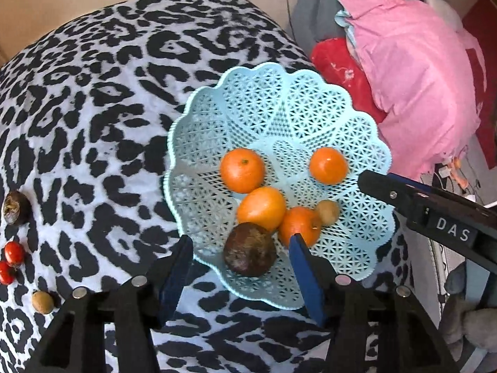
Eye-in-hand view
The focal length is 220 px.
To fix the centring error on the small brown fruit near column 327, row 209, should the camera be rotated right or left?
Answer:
right
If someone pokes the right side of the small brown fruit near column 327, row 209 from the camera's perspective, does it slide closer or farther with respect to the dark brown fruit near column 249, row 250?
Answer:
closer
